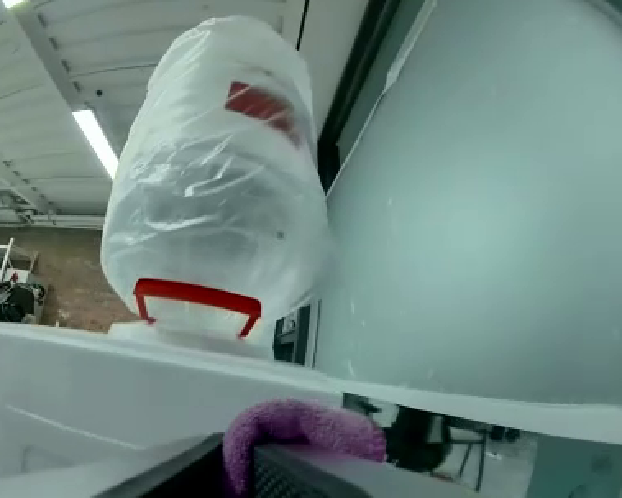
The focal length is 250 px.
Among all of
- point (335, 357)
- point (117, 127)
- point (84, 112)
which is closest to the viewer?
point (335, 357)

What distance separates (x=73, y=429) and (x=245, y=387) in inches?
4.34

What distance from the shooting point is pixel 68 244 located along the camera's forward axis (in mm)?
2772

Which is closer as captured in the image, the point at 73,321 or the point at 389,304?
the point at 389,304

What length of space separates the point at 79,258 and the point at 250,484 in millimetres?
4344

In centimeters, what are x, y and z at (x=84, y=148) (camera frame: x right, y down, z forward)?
(-237.5, -129.6, 205.6)

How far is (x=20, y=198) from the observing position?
7.349ft

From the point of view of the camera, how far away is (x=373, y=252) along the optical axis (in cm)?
105.9

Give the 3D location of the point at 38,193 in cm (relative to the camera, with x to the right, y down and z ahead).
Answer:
(-392.5, -115.6, 241.6)

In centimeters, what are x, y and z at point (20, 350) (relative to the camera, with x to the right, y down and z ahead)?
(-17.8, 5.4, 7.9)

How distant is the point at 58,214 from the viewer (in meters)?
2.87

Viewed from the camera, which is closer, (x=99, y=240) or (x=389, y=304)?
(x=389, y=304)

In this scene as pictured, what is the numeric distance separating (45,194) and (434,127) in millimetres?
4641

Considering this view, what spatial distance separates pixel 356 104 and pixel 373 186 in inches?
33.13

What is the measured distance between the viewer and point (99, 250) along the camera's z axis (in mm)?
2911

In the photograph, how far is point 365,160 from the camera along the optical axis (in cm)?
129.6

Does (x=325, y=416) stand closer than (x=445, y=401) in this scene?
Yes

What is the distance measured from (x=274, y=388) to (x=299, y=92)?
324 mm

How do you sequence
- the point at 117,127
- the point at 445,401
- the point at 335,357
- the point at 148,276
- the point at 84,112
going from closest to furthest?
the point at 148,276 → the point at 445,401 → the point at 335,357 → the point at 84,112 → the point at 117,127

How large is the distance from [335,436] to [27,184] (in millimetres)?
4689

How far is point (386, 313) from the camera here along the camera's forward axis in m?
0.85

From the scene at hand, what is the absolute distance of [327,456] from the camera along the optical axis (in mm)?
72

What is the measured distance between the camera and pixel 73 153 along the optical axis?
6.772 ft
